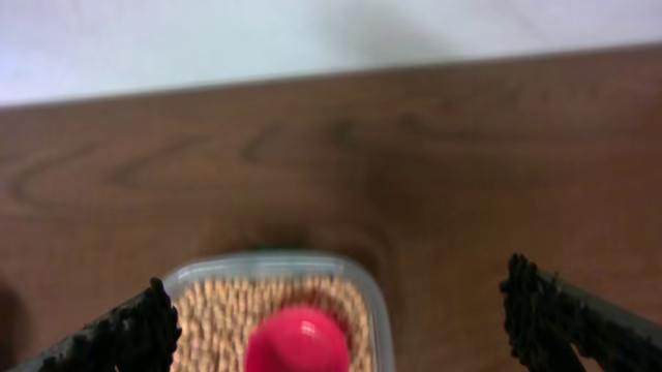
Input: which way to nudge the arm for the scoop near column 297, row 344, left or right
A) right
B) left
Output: B)
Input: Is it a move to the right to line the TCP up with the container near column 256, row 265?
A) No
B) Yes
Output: A)
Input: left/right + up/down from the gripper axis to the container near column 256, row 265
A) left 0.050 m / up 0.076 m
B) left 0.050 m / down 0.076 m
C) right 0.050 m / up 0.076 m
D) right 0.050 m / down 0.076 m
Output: B)
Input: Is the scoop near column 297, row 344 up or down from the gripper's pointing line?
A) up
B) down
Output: B)
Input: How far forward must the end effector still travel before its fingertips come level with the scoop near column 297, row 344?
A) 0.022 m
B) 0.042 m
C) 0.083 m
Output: C)
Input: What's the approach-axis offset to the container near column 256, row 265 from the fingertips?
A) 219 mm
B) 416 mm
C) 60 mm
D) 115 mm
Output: D)
